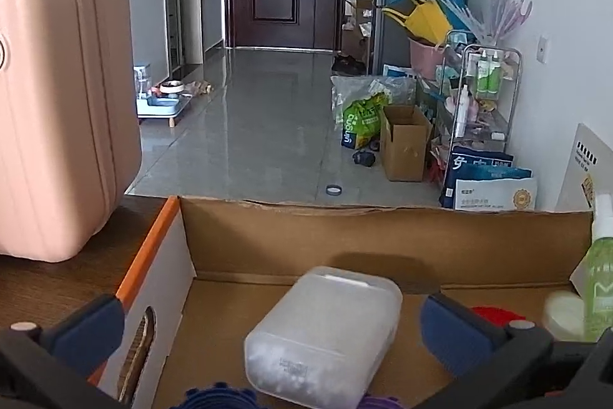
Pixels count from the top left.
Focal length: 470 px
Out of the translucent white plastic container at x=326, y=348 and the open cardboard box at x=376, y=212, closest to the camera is the translucent white plastic container.
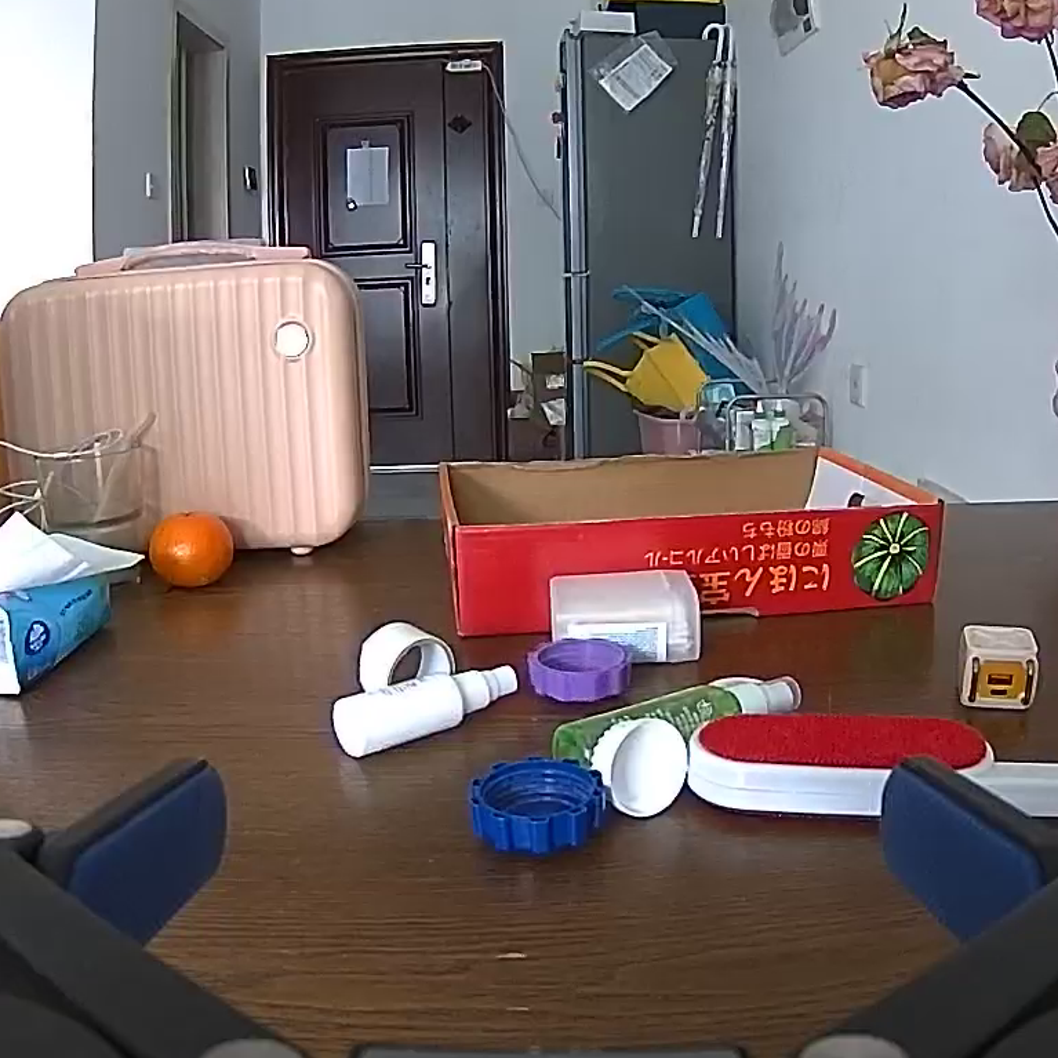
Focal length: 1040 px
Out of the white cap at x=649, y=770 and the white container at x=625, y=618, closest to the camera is the white cap.
